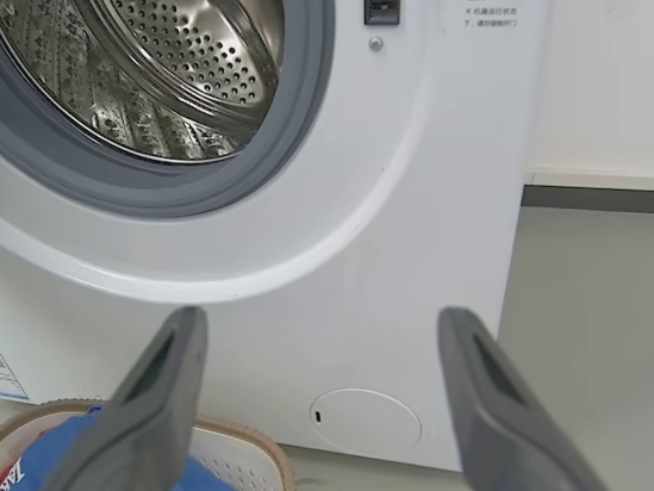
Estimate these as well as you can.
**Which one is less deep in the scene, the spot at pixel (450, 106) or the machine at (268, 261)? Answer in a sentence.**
The spot at pixel (450, 106) is the nearer one.

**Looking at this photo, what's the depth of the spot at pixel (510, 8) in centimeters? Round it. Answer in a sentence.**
That's 34 cm.

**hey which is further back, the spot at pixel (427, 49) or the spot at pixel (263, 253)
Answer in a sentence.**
The spot at pixel (263, 253) sits farther back.

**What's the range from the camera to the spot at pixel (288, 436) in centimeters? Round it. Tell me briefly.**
63 cm or so.

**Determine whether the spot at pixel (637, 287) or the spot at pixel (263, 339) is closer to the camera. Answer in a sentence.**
The spot at pixel (263, 339) is the nearer one.

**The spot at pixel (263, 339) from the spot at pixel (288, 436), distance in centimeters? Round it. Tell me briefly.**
Looks like 15 cm.

